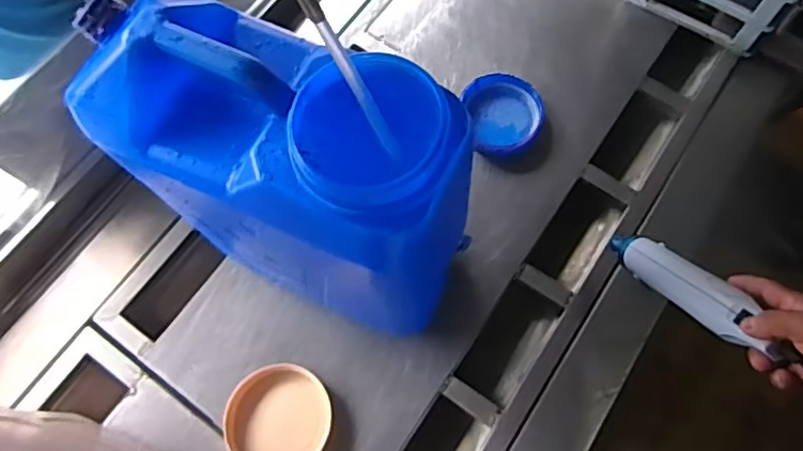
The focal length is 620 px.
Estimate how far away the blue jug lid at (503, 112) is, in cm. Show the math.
Edges: (503, 74), (503, 162)
True span ≈ 13.0 cm
Span in the image = 162 - 74 = 88 px
Distance = focal length · true span / span in the image = 620 · 13.0 / 88 = 91.6 cm
